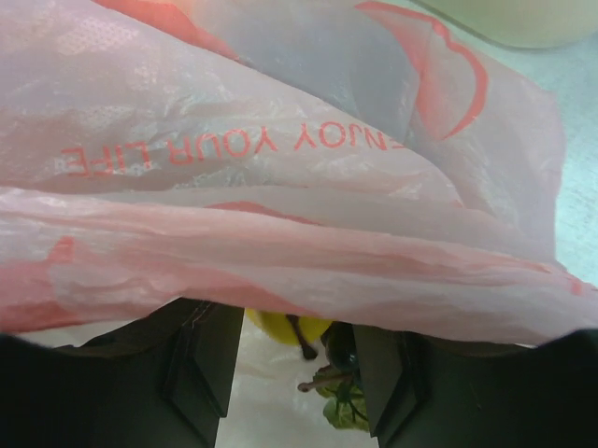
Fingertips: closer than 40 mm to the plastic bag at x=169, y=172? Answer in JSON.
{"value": false}
